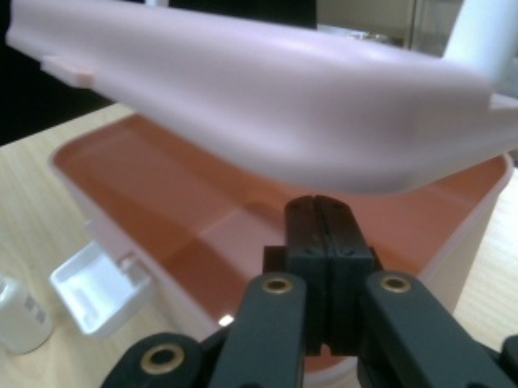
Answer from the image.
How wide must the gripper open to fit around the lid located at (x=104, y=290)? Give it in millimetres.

35 millimetres

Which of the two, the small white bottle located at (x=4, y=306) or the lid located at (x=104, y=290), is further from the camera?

The small white bottle

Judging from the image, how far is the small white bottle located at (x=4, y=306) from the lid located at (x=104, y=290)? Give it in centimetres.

12.8 centimetres

